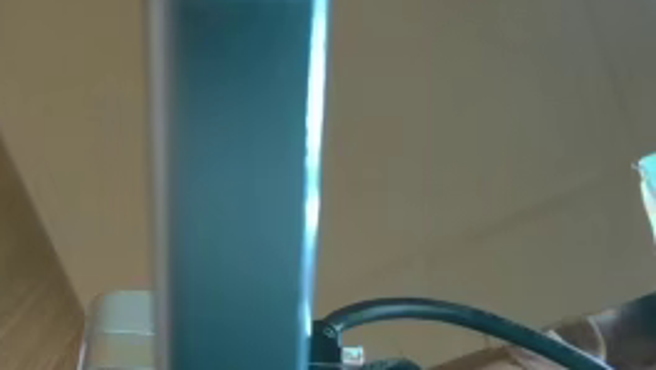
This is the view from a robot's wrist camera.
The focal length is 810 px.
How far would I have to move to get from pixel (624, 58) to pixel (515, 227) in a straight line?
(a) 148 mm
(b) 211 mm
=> (b) 211 mm
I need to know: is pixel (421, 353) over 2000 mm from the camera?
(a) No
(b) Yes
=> (a) No
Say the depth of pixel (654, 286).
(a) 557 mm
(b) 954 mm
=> (b) 954 mm
